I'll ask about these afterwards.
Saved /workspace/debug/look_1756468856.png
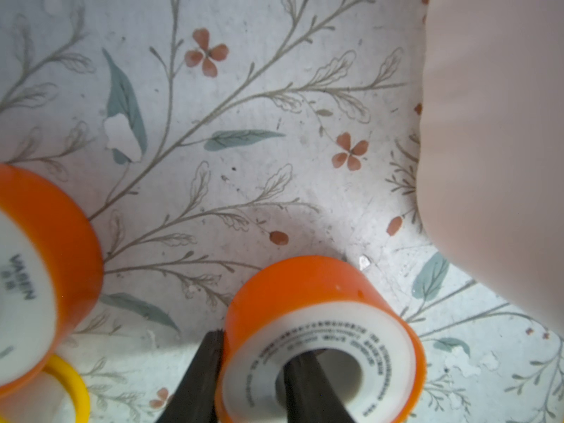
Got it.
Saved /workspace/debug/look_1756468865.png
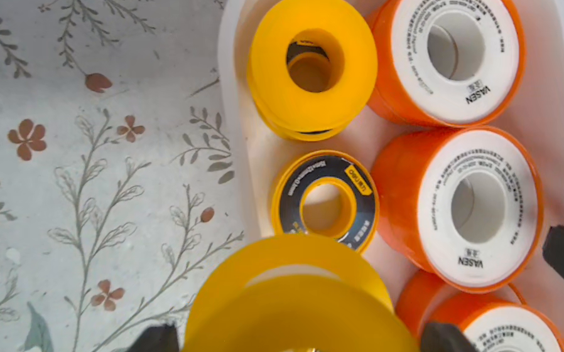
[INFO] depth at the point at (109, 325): 0.225 m.
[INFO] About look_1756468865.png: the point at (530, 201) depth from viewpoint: 0.197 m.
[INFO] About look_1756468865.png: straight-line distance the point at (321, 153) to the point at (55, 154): 0.128 m.
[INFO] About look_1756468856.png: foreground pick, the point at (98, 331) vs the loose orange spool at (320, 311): The loose orange spool at (320, 311).
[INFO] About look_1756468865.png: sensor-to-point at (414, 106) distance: 0.185 m.
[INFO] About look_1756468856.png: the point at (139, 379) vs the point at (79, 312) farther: The point at (139, 379).
